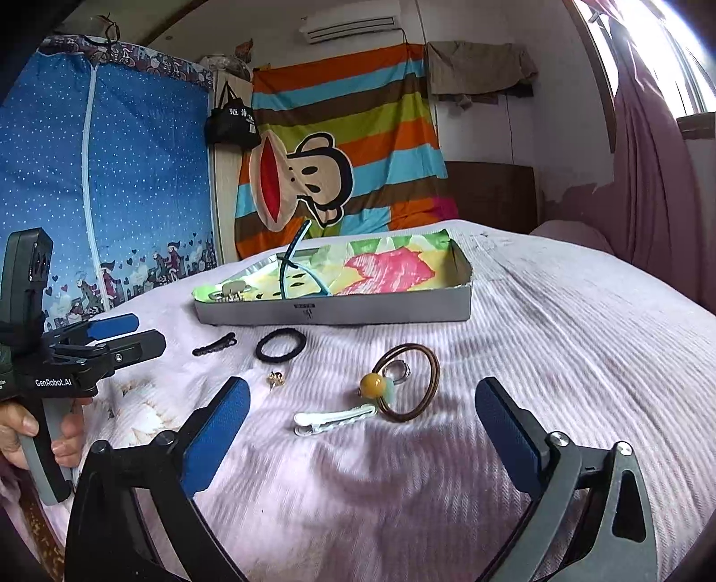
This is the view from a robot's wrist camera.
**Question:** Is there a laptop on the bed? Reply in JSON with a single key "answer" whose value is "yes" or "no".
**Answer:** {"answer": "no"}

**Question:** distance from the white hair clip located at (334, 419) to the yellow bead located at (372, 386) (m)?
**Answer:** Straight line: 0.035 metres.

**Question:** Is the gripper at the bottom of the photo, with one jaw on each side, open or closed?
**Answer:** It is open.

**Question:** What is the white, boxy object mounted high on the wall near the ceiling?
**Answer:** It is an air conditioner.

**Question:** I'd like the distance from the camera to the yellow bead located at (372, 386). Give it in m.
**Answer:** Looks like 0.183 metres.

